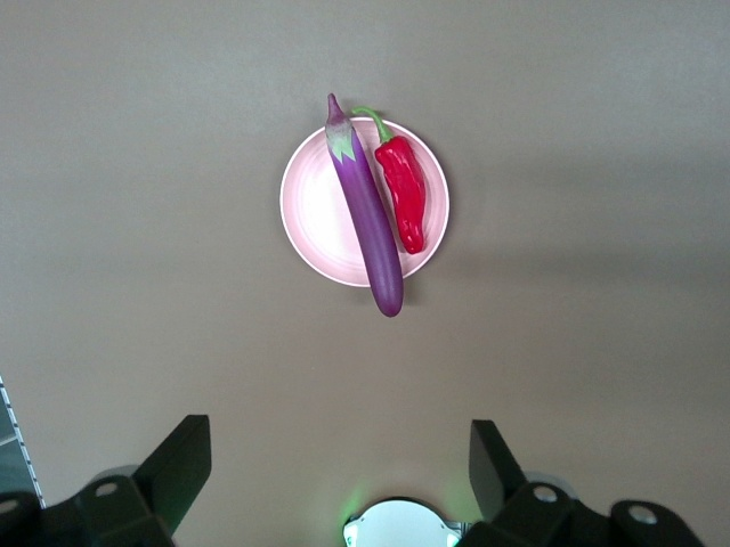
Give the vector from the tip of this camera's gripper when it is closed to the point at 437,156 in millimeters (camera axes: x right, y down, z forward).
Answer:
(90, -203, 345)

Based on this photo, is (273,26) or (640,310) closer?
(273,26)

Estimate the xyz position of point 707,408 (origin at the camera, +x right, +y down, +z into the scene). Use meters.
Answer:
(0.438, 0.168, 0.566)

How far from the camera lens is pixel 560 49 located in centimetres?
45.6

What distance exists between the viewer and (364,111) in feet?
1.554

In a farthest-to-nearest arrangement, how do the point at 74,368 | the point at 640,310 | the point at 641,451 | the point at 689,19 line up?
1. the point at 74,368
2. the point at 641,451
3. the point at 640,310
4. the point at 689,19

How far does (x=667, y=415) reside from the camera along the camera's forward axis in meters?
0.576

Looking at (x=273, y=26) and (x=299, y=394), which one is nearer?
(x=273, y=26)

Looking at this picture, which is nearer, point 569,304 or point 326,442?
point 569,304

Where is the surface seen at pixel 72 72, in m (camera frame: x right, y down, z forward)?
(-0.356, -0.248, 0.527)

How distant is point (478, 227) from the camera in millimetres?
528

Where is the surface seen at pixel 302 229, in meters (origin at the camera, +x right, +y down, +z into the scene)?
(-0.080, -0.060, 0.541)

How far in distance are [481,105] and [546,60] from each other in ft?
0.254

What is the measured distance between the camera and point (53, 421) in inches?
28.24

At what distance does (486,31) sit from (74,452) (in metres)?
0.874

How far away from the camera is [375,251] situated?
490mm

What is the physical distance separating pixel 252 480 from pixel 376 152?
55.2cm

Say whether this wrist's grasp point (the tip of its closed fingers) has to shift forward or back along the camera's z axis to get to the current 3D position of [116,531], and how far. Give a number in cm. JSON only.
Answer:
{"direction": "back", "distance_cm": 8.0}

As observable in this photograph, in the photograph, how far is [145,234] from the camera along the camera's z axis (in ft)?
1.925

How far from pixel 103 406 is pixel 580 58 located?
808 mm

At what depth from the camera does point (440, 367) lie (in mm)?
596

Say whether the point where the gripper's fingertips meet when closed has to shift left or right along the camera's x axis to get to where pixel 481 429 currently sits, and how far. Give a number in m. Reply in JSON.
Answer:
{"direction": "right", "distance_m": 0.046}

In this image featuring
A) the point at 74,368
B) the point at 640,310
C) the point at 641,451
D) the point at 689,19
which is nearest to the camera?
the point at 689,19

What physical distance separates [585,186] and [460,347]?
24.6 centimetres

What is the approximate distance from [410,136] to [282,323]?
29.8 centimetres

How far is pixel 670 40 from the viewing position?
0.442 metres

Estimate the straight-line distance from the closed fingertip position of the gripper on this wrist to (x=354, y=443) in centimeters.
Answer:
52.6
